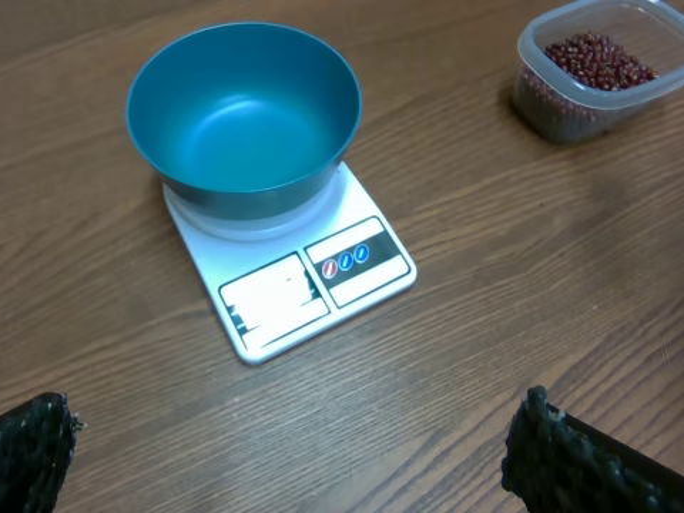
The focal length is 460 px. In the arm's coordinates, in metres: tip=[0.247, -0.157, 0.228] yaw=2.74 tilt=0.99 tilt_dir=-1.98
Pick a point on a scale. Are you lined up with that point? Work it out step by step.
Scale: pixel (309, 277)
Going straight down, the gripper lands at: (288, 493)
Gap right in the image ~ 0.012 m
Gap up in the image ~ 0.148 m
Image right, in the arm's axes = (cos(yaw), sin(yaw)) = (cos(2.74), sin(2.74)) = (-0.920, 0.391)
Image up, in the arm's axes = (-sin(yaw), cos(yaw)) = (-0.391, -0.920)
Move = gap right * image right + gap up * image up = 0.012 * (-0.920, 0.391) + 0.148 * (-0.391, -0.920) = (-0.069, -0.131) m
Target = tip + move = (0.247, -0.157) + (-0.069, -0.131) = (0.178, -0.288) m
Length of the move = sqrt((-0.069)**2 + (-0.131)**2) = 0.148 m
Lined up (within 0.02 m)? 0.148 >= 0.02, so no
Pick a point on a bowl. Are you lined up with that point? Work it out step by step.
Bowl: pixel (244, 107)
Going straight down, the gripper lands at: (288, 493)
Gap right in the image ~ -0.046 m
Gap up in the image ~ 0.297 m
Image right, in the arm's axes = (cos(yaw), sin(yaw)) = (cos(2.74), sin(2.74)) = (-0.920, 0.391)
Image up, in the arm's axes = (-sin(yaw), cos(yaw)) = (-0.391, -0.920)
Move = gap right * image right + gap up * image up = -0.046 * (-0.920, 0.391) + 0.297 * (-0.391, -0.920) = (-0.074, -0.291) m
Target = tip + move = (0.247, -0.157) + (-0.074, -0.291) = (0.173, -0.448) m
Length of the move = sqrt((-0.074)**2 + (-0.291)**2) = 0.300 m
Lined up (within 0.02 m)? 0.300 >= 0.02, so no
